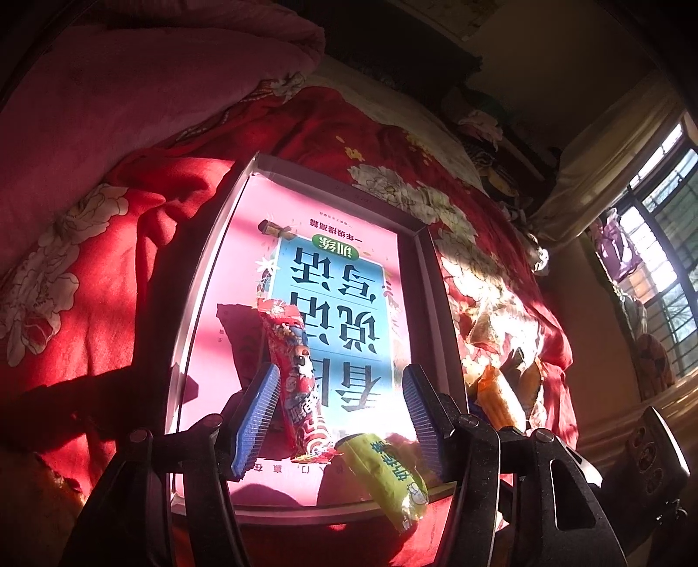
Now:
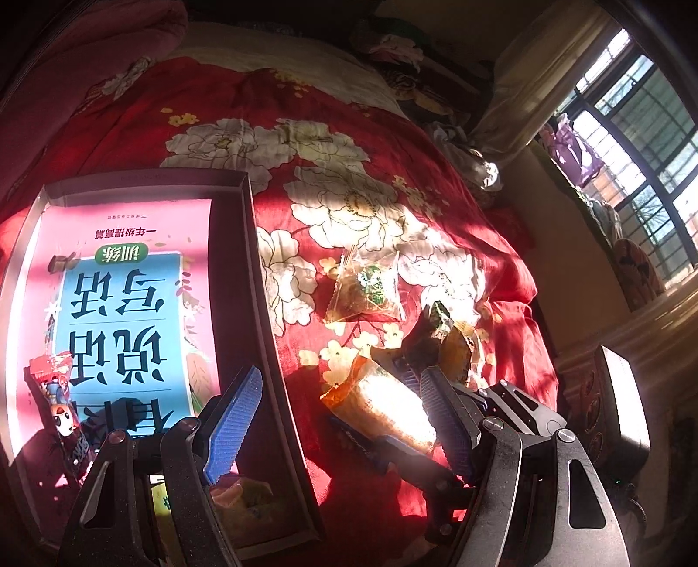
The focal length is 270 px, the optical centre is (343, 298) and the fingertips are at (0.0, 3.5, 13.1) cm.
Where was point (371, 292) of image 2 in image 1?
[491, 331]
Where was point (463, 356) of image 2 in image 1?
[536, 383]
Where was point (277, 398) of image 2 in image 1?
[452, 383]
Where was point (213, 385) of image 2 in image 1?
[407, 365]
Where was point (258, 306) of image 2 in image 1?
[440, 323]
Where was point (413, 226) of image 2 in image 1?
[506, 293]
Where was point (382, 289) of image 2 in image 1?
[498, 330]
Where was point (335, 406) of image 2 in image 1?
[479, 392]
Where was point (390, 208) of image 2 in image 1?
[493, 277]
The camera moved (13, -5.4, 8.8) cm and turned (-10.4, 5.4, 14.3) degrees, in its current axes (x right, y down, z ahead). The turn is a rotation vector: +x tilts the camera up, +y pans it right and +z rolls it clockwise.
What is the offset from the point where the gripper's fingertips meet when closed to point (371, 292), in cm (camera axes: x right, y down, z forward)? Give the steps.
Match in image 1: (491, 331)
Lens distortion: too large to triangulate
Depth ≈ 21.6 cm
Right of the camera = (x - centre x) · depth / focal length = (371 - 343) · 21.6 / 270 = 2.2 cm
Down from the camera = (y - centre y) · depth / focal length = (292 - 298) · 21.6 / 270 = -0.5 cm
Offset = (right, down, depth) - fingertips = (2.2, -0.5, 21.6) - (0.0, 3.5, 13.1) = (2.2, -4.0, 8.5) cm
Is that point where the fingertips would close? no
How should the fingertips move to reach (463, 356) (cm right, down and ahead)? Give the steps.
Match in image 1: (536, 383)
Lens distortion: too large to triangulate
Depth ≈ 21.2 cm
Right of the camera ≈ 10.3 cm
Down from the camera ≈ 4.9 cm
Offset = (right, down, depth) - fingertips = (10.3, 4.9, 21.2) - (0.0, 3.5, 13.1) = (10.3, 1.4, 8.1) cm
Is that point where the fingertips would close? no
